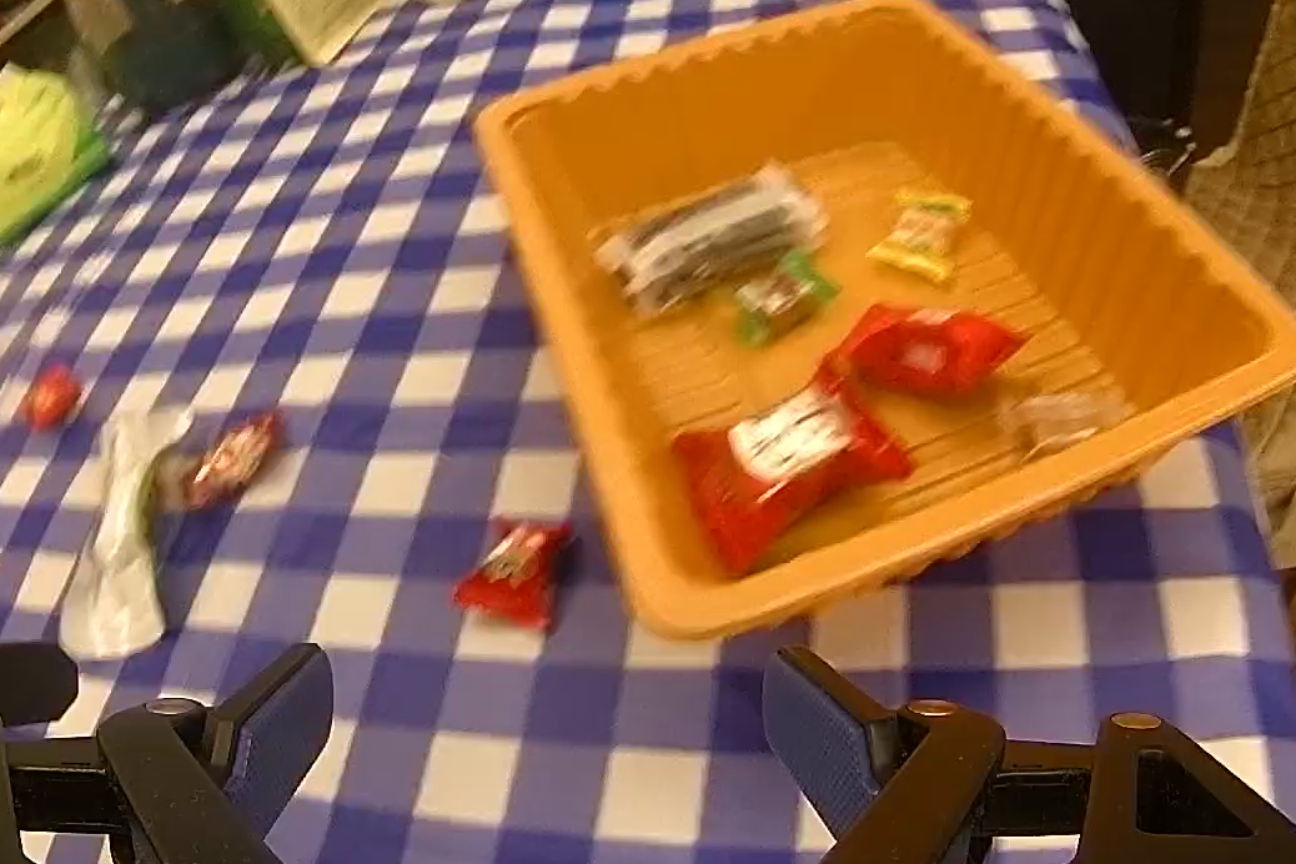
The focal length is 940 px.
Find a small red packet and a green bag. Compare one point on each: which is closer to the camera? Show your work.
Small red packet: at (512, 586), depth ~ 29.8 cm
Green bag: at (26, 146), depth ~ 60.2 cm
Depths: 29.8 < 60.2
Closer: small red packet
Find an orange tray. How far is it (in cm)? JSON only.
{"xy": [873, 95], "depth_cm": 40.4}
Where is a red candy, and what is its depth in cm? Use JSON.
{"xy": [928, 355], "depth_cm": 29.7}
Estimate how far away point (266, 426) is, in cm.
38.0
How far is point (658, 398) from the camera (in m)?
0.347
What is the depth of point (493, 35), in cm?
59.6
